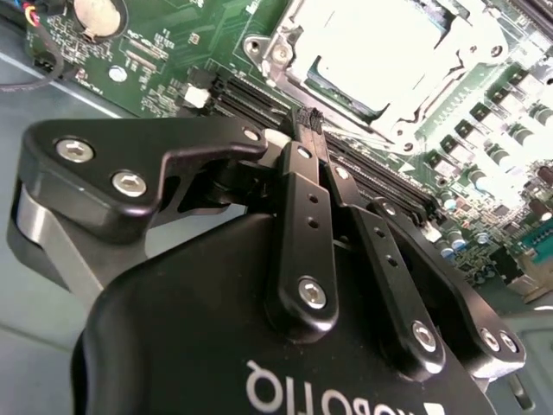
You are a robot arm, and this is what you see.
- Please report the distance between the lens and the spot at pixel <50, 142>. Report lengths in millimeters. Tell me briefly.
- I'd estimate 71 mm.
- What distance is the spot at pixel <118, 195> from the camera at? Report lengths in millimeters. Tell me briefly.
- The camera is 69 mm from the spot at pixel <118, 195>.
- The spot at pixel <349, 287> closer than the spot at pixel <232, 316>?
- nope
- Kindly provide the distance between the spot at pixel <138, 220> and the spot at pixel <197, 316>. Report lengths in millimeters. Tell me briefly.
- I get 24 mm.
